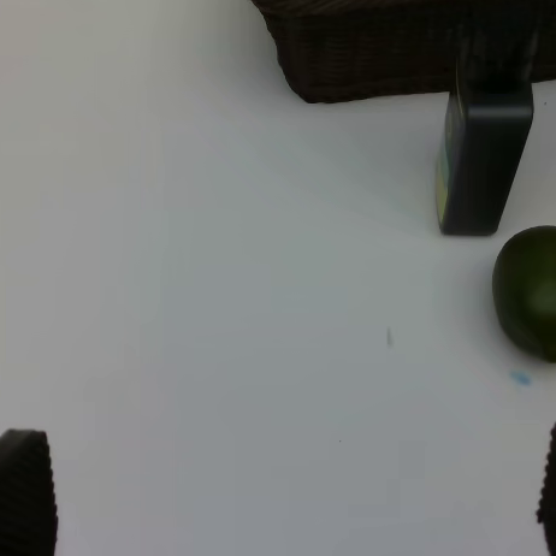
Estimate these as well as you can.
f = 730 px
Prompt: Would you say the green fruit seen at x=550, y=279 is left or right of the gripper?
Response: Right

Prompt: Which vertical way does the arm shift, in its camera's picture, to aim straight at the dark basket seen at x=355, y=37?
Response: Up

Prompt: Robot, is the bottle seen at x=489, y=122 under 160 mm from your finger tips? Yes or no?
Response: No

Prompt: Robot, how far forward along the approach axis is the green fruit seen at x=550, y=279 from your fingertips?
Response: 237 mm

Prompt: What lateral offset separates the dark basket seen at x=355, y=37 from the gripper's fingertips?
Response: Right 48 mm

